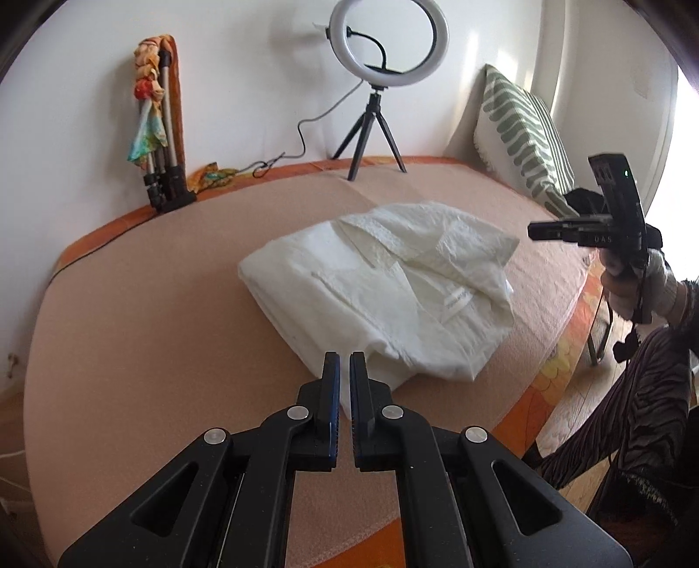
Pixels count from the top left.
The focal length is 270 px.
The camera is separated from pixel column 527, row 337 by 25cm.
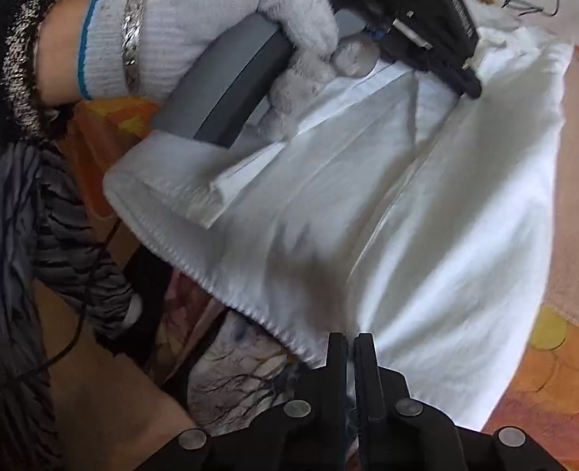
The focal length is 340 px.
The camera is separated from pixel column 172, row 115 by 13cm.
